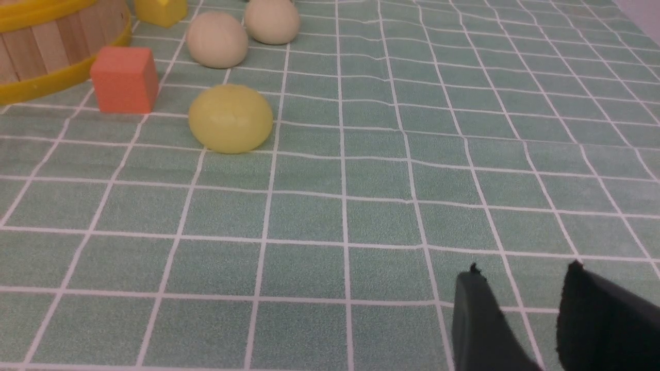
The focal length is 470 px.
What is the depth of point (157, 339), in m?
0.222
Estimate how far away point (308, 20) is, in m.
0.490
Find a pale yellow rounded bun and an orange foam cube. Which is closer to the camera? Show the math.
Pale yellow rounded bun: at (216, 35), depth: about 39.3 cm
Orange foam cube: at (125, 76), depth: about 32.7 cm
Compare the depths: 32.7 < 39.3
Answer: orange foam cube
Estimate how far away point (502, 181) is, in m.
0.328
